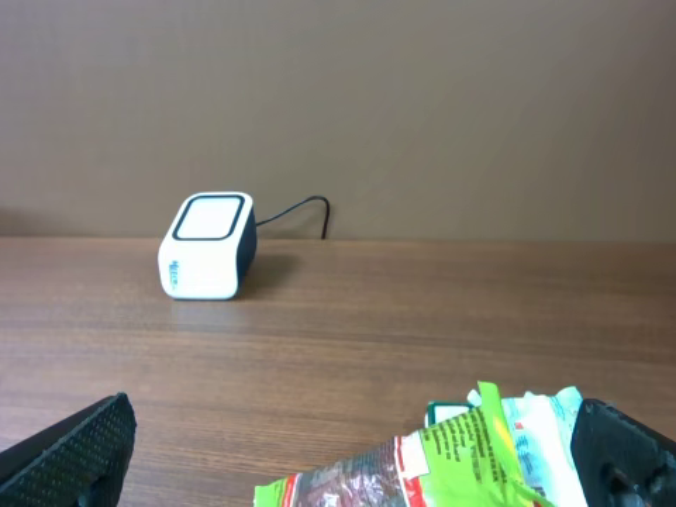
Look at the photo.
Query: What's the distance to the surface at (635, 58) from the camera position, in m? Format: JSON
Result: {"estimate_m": 0.489}
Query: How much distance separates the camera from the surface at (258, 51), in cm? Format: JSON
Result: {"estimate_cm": 55.3}
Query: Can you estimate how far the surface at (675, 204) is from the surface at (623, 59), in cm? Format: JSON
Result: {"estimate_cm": 19.7}
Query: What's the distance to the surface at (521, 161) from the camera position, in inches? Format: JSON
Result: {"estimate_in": 22.1}
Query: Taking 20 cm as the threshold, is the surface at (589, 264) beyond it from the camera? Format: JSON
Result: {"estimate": true}
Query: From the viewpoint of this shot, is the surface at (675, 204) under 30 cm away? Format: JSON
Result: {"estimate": false}
